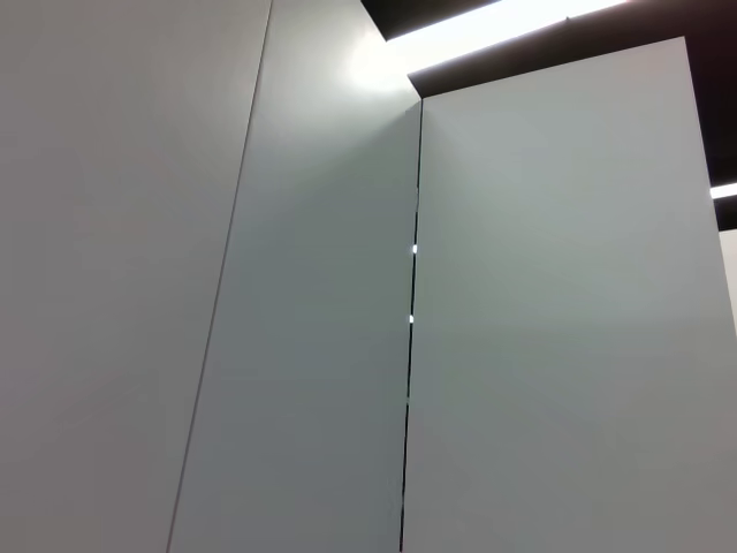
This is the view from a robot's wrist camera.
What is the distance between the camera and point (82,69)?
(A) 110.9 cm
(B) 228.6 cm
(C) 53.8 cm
C

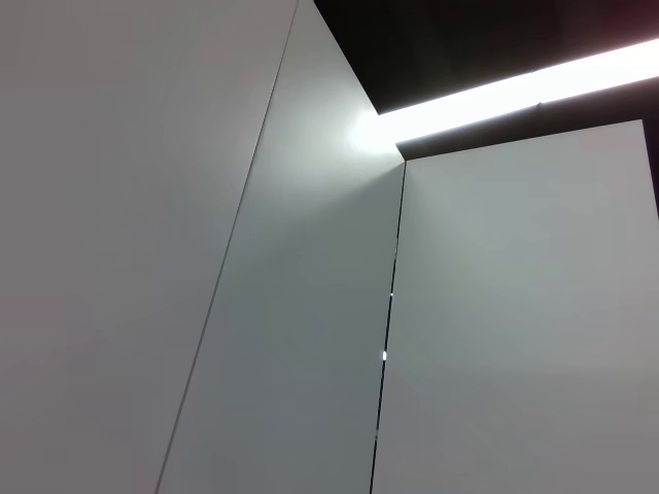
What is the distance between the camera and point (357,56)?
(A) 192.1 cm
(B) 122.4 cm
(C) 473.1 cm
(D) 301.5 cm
D

